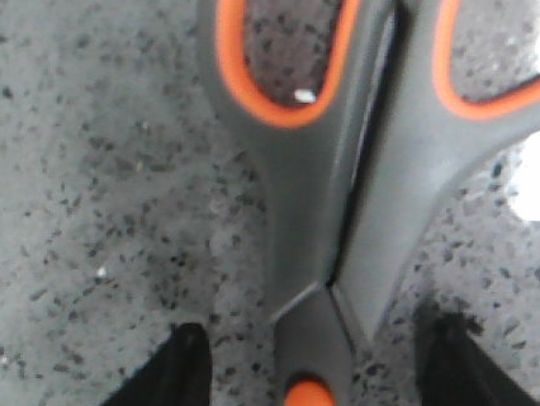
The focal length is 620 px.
Question: How far is the scissors at (345,168) from me, looking through this camera? No need to be exact.
Answer: 0.12 metres

Question: Tell me how far into the scene the grey speckled table at (67,168) sits, measured from the camera. No need to be exact.
Answer: 0.14 metres

Question: how far away is the point at (39,232) from the camera in this shot
No need to be exact.
Answer: 0.14 metres

Question: i need the depth for the point at (213,254)
No need to be exact.
Answer: 0.13 metres

Question: Give me the range from the camera to the orange pivot screw at (309,404). No need to be exact.
Answer: 0.12 metres

